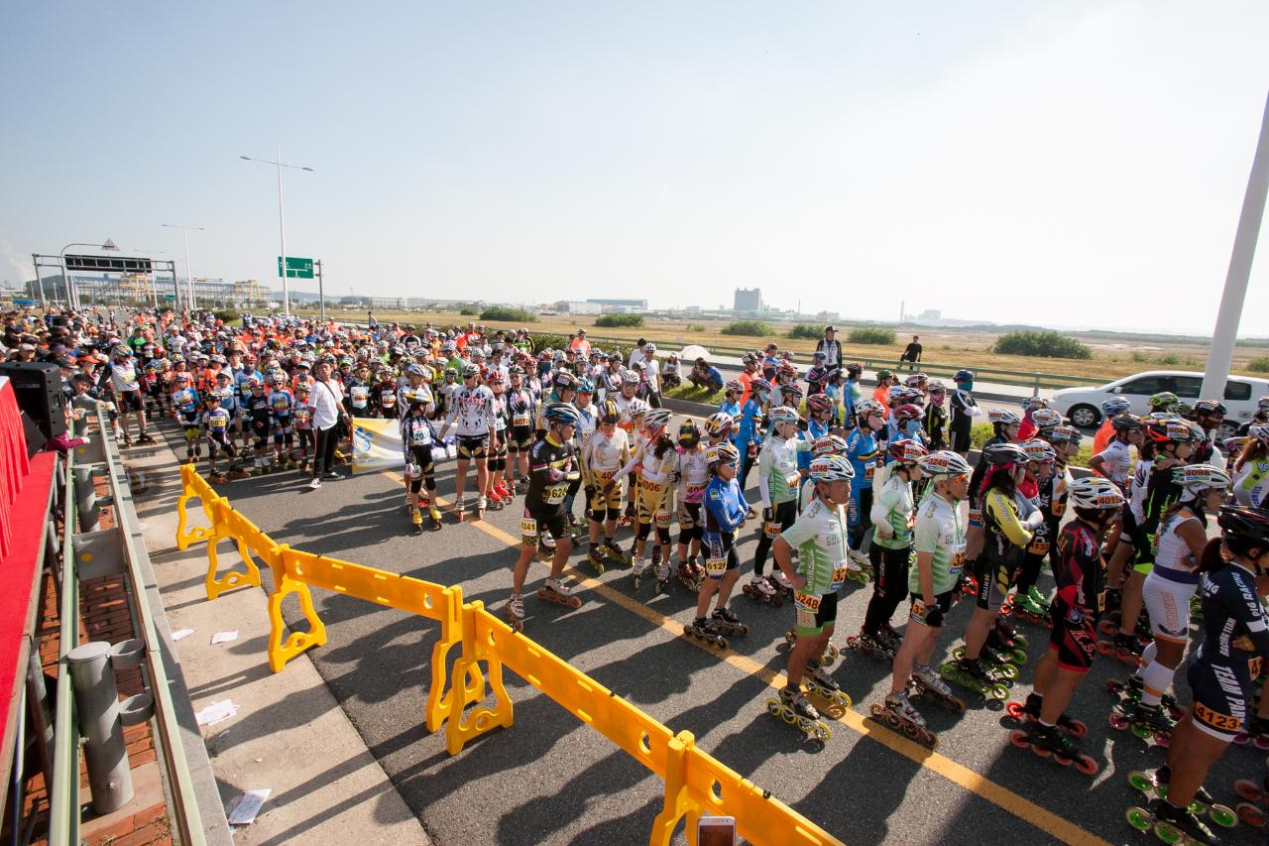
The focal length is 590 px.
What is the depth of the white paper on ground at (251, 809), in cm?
384.4
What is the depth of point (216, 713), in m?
4.738
